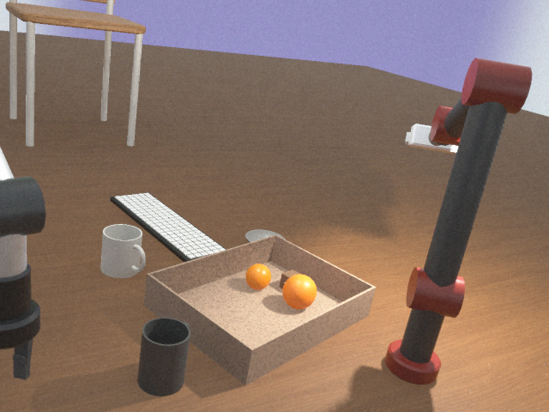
Operator: Camera-to-surface at (x=249, y=247) range? In meters, please.
Robot: 1.31 m.
Operator: Of the mug near (x=163, y=359) and the keyboard near (x=167, y=227), is the latter farther from the camera?
Robot: Yep.
Operator: Which is the more distant of the surface at (x=284, y=225) and the surface at (x=123, y=22)?
Robot: The surface at (x=123, y=22).
